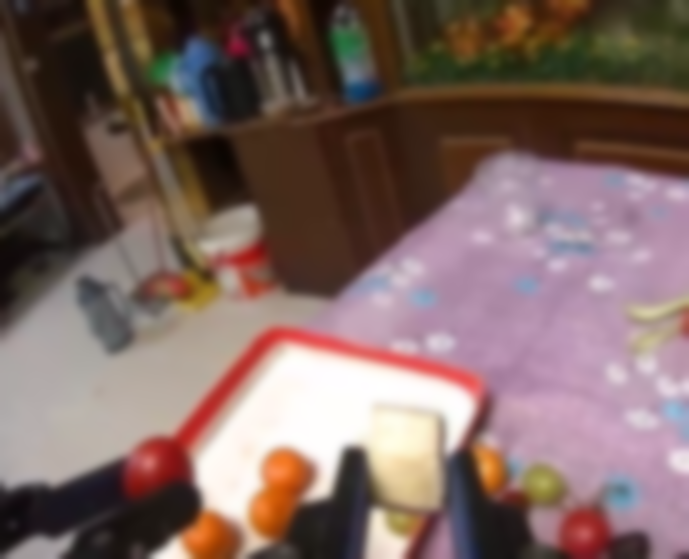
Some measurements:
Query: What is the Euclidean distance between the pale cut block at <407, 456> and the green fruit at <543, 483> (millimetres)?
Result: about 210 mm
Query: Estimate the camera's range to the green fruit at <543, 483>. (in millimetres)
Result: about 270 mm
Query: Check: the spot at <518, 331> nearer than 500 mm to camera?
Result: yep
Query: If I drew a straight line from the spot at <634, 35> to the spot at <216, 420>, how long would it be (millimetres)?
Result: about 1331 mm
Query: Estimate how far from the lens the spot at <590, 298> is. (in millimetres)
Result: about 429 mm
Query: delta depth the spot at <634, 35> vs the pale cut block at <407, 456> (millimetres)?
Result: about 926 mm
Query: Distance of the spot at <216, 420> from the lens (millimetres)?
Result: about 394 mm
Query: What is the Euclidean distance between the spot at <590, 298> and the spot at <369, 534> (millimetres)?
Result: about 301 mm
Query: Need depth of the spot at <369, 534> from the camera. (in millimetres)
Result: about 291 mm
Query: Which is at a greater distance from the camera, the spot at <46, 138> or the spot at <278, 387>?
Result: the spot at <46, 138>
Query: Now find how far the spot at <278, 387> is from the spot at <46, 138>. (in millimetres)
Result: about 3616 mm
